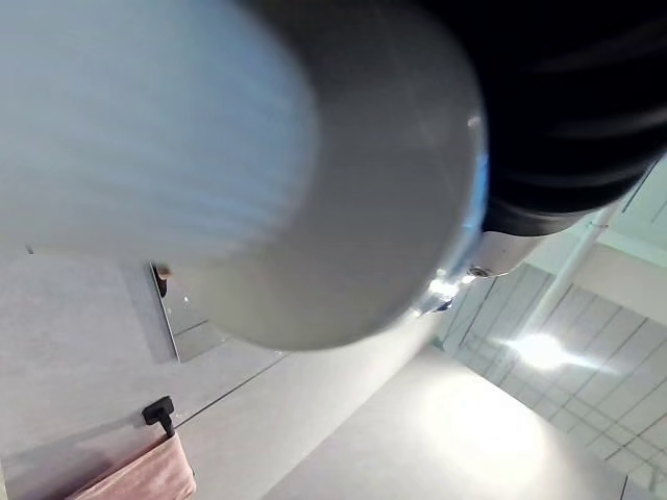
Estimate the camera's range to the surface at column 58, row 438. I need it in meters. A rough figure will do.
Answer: 0.46 m
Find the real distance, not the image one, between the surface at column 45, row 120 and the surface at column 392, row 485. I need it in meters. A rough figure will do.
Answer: 1.59 m
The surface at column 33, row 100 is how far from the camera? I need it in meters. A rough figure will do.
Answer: 0.03 m
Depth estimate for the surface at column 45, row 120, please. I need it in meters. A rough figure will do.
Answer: 0.03 m
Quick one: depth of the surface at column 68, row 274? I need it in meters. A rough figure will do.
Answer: 0.38 m
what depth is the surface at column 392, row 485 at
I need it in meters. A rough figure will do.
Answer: 1.30 m
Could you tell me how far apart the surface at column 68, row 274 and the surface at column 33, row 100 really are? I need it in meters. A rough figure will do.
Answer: 0.47 m
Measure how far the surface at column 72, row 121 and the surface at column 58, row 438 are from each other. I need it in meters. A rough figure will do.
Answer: 0.64 m
